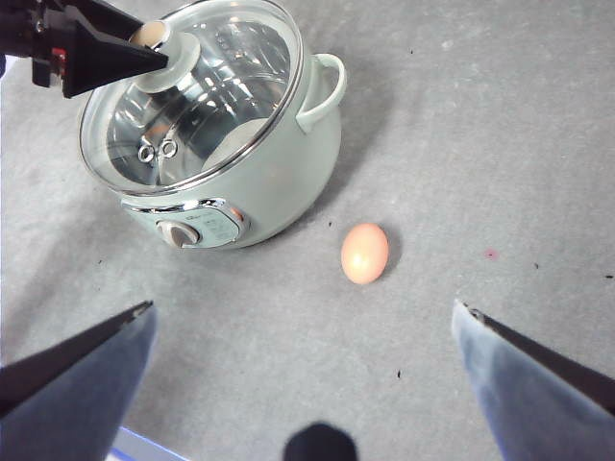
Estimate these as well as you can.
Q: For this image, determine the depth of the handle. I need it in millimeters. Reply in plain English.
A: The camera sees the handle at a depth of 390mm.
Q: Is the handle to your left, gripper-wise? Return a boolean.
A: false
Q: Teleop question: on the wrist feed, do I drive up or down to aim at the handle? Reply in plain English.
A: To be aimed dead at the handle, I should move in my camera view up.
